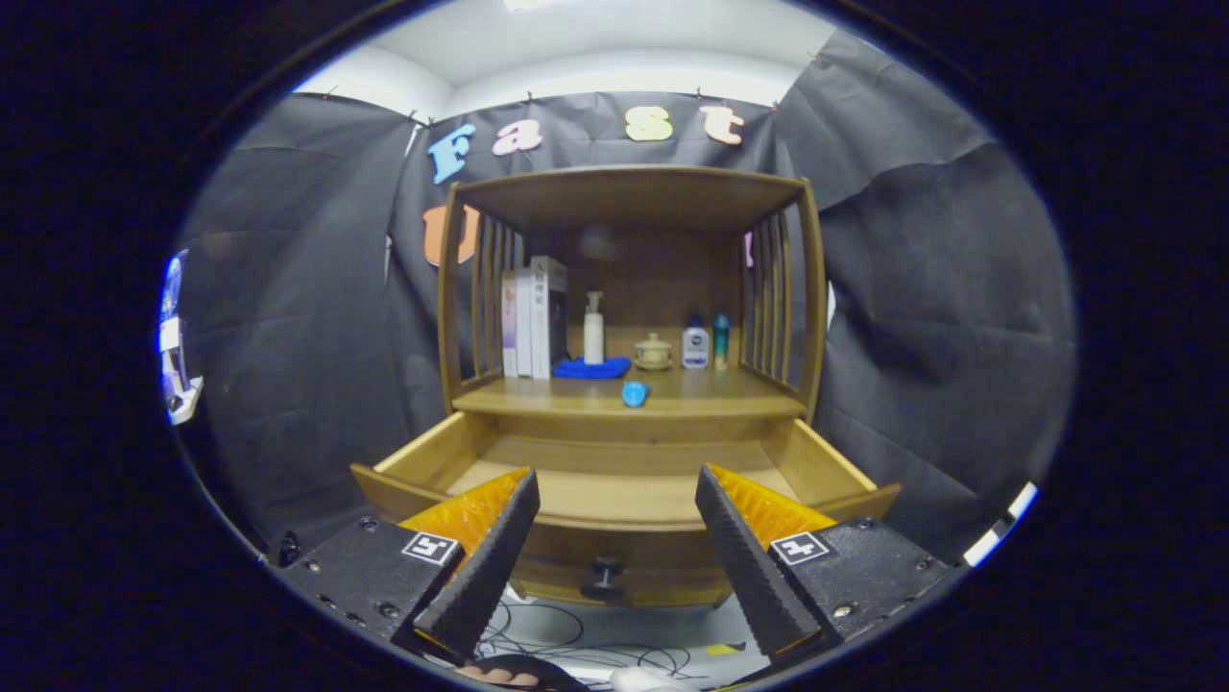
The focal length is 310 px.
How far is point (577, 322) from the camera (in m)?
0.727
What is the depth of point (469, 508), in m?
0.094
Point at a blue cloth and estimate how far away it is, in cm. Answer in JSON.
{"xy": [569, 368], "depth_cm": 60.5}
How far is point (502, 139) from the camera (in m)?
0.922
